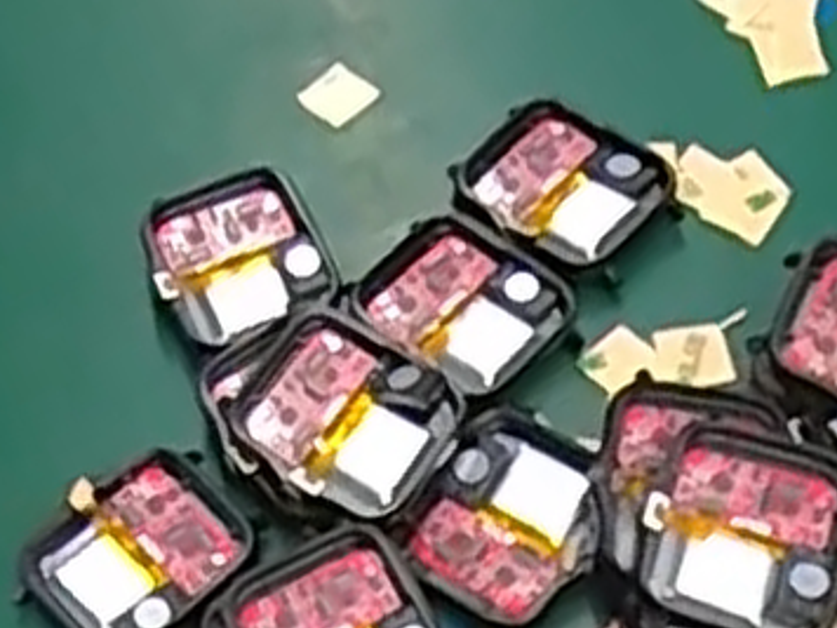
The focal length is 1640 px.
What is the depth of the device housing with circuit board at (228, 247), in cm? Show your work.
Opposite edges: (152, 293), (308, 216)
Physical span ≈ 3.9 cm
Span in the image = √((308 − 152)² + (293 − 216)²) = 174 px
Distance = focal length × physical span ÷ span in the image = 1640 × 3.9 ÷ 174 = 36.8 cm
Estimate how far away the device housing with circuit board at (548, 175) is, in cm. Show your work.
Opposite edges: (485, 138), (643, 228)
Physical span ≈ 4.2 cm
Span in the image = √((643 − 485)² + (228 − 138)²) = 182 px
Distance = focal length × physical span ÷ span in the image = 1640 × 4.2 ÷ 182 = 37.8 cm
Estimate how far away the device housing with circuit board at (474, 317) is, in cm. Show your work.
Opposite edges: (394, 246), (539, 357)
Physical span ≈ 4.0 cm
Span in the image = √((539 − 394)² + (357 − 246)²) = 183 px
Distance = focal length × physical span ÷ span in the image = 1640 × 4.0 ÷ 183 = 35.8 cm
